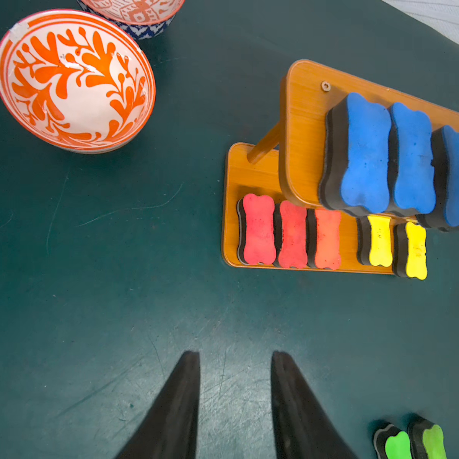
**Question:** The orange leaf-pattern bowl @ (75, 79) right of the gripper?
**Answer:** No

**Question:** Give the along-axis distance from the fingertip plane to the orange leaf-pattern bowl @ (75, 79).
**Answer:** 8.3 in from the fingertips.

